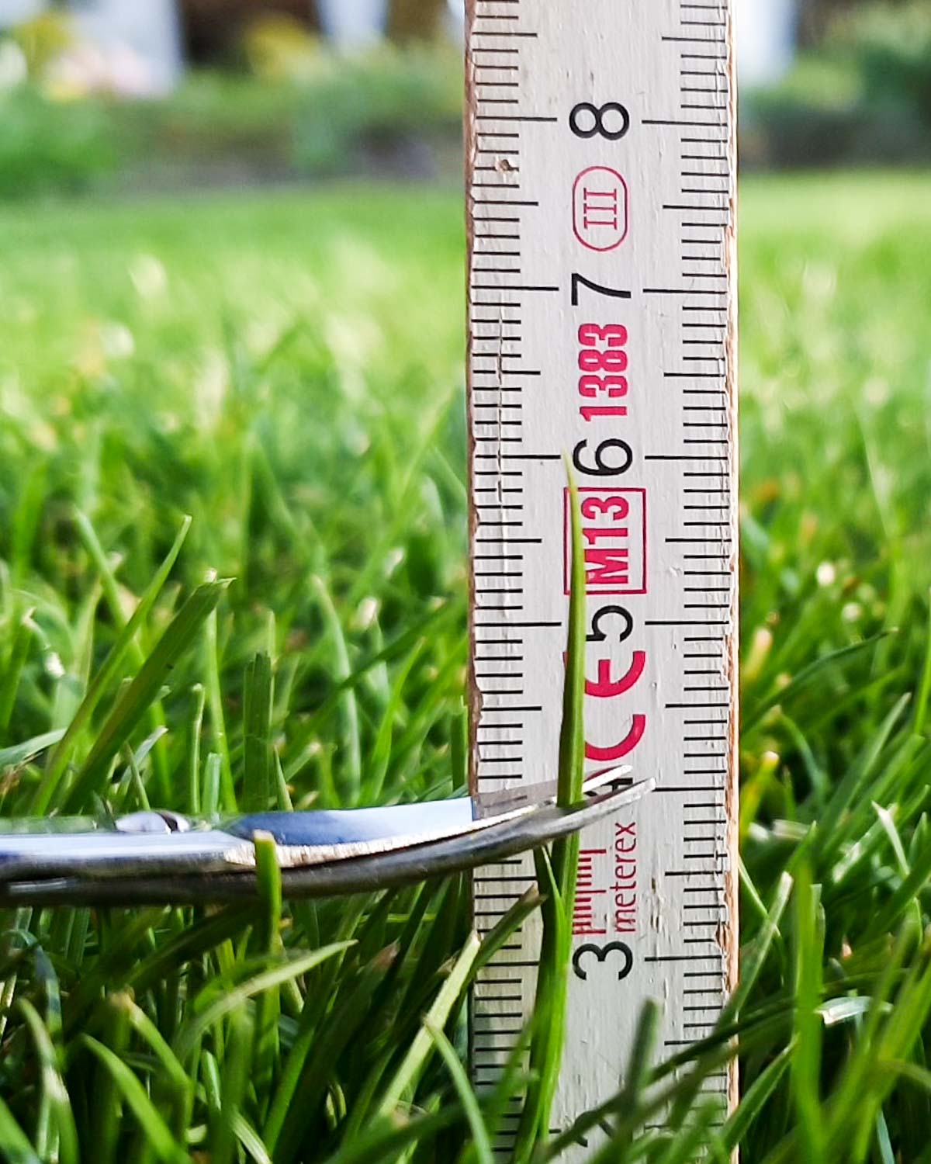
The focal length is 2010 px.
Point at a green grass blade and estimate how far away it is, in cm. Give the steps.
Pixel: (106, 677)
Edges: (34, 810), (190, 519)
Size in pixels = √((190 − 34)² + (810 − 519)²) = 330 px
True size ≈ 2.3 cm
Distance = focal length × true size ÷ size in pixels = 2010 × 2.3 ÷ 330 = 14.0 cm
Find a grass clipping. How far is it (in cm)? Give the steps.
Pixel: (556, 877)
Edges: (524, 1161), (570, 476)
Size in pixels = √((570 − 524)² + (1161 − 476)²) = 687 px
True size ≈ 4.2 cm
Distance = focal length × true size ÷ size in pixels = 2010 × 4.2 ÷ 687 = 12.3 cm
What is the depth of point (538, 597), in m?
0.132
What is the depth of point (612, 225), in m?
0.132
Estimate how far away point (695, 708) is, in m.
0.133
